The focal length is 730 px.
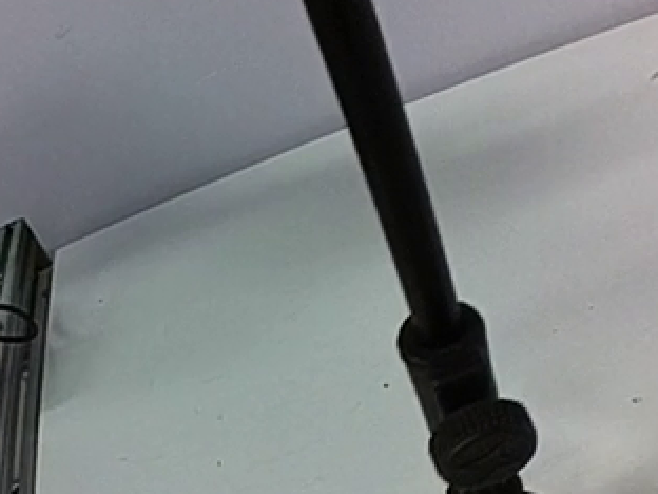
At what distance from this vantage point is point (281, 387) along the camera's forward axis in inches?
15.90

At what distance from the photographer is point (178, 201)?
1.941 feet

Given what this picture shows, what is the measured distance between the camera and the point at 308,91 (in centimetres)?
58.4

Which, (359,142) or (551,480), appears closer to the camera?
(359,142)

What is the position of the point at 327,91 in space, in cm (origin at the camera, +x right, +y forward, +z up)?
(-0.1, 58.9, 12.8)

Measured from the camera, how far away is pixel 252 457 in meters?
0.37

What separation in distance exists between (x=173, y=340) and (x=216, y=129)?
0.20 m

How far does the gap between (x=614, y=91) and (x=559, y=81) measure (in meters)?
0.05

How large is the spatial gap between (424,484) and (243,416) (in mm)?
115

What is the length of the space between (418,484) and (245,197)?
0.970 feet

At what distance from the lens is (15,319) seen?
51.9 centimetres

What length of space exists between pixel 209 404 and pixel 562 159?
0.28 m

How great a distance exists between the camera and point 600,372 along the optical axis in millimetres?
345

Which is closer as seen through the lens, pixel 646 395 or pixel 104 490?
pixel 646 395

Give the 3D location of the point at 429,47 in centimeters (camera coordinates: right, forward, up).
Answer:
(8.3, 58.2, 16.5)

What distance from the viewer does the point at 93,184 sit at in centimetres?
58.7

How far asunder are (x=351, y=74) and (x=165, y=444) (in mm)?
333

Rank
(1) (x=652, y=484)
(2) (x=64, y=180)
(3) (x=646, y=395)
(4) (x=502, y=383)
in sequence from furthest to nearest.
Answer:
(2) (x=64, y=180), (4) (x=502, y=383), (3) (x=646, y=395), (1) (x=652, y=484)

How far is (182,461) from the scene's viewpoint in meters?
0.38

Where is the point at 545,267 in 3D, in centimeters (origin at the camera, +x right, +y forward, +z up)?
(12.6, 41.2, -1.1)

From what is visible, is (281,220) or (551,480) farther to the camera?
(281,220)

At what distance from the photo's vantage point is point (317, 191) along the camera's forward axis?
0.54 m

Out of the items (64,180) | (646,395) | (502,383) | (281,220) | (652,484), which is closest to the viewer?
(652,484)
